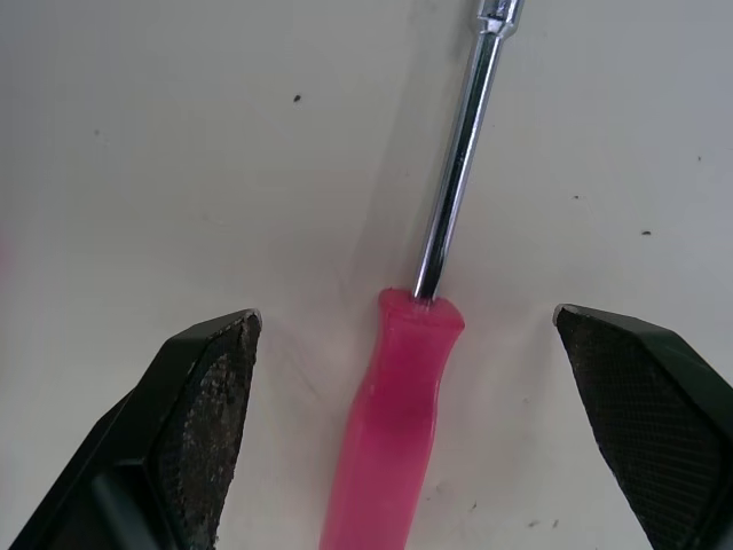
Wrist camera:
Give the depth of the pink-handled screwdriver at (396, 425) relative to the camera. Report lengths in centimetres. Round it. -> 10 cm
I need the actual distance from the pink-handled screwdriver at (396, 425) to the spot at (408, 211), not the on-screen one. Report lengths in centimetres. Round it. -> 5 cm
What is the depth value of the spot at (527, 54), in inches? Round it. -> 3 in
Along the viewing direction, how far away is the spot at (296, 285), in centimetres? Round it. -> 10 cm
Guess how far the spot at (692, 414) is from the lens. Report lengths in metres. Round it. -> 0.06 m
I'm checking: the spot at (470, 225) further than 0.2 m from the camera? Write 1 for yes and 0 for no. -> 0
